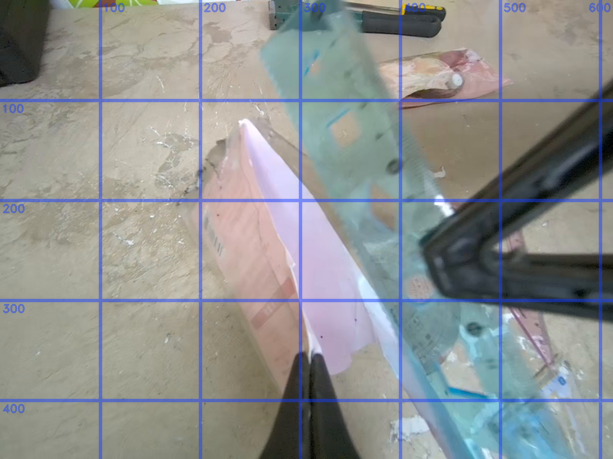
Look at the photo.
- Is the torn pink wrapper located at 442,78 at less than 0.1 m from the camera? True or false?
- false
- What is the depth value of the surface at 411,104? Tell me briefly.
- Maybe 0.272 m.
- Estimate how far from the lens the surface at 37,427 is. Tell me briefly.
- 0.138 m or so.
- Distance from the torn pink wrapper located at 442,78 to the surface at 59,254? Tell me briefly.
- About 0.365 m, straight-line.
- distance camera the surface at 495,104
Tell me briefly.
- Looks like 0.281 m.
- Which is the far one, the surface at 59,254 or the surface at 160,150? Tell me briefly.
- It would be the surface at 160,150.
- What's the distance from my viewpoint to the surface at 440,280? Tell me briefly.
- 0.069 m.
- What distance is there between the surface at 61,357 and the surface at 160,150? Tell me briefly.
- It's about 0.154 m.
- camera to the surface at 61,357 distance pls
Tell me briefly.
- Roughly 0.153 m from the viewpoint.
